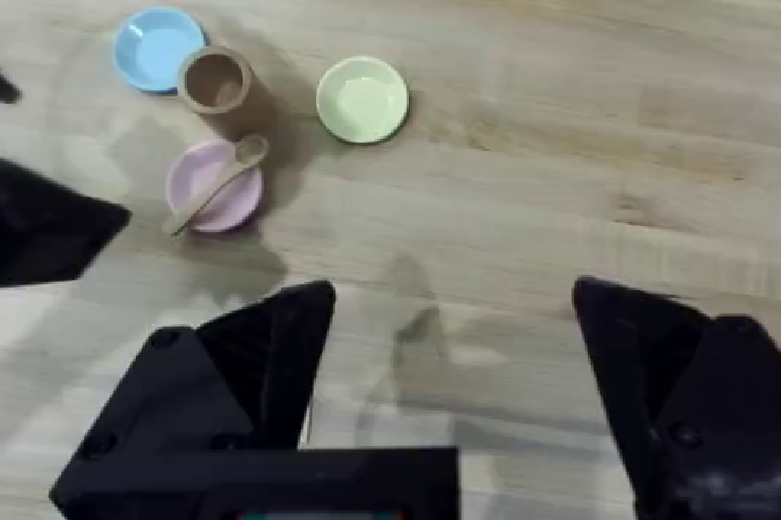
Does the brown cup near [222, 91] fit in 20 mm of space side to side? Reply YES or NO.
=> NO
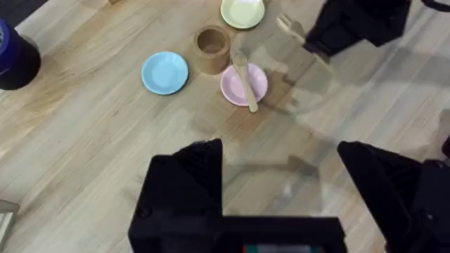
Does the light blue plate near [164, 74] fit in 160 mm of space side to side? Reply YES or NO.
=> YES
